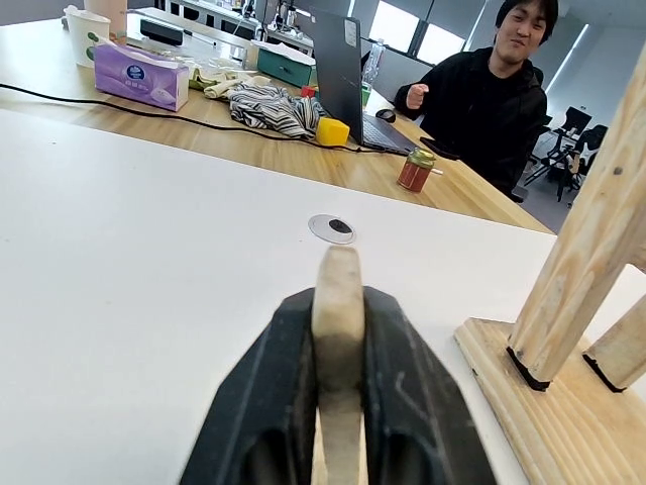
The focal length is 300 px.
Operator: distance camera the spot at (251,65)
A rough figure will do. Don't use digits.
Robot: one hundred four centimetres
Operator: The small red jar near (414,173) or the spot at (124,322): which one is nearer the camera?
Robot: the spot at (124,322)
Operator: Which is closer to the camera if you compare the tissue pack near (141,76) and the yellow block near (332,130)?
Robot: the tissue pack
